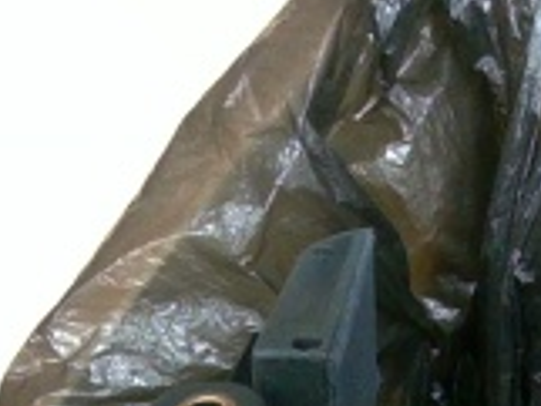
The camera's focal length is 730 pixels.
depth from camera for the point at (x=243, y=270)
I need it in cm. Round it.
13
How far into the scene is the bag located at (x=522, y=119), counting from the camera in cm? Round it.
15
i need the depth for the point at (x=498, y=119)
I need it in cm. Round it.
16
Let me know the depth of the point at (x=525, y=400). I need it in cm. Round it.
15
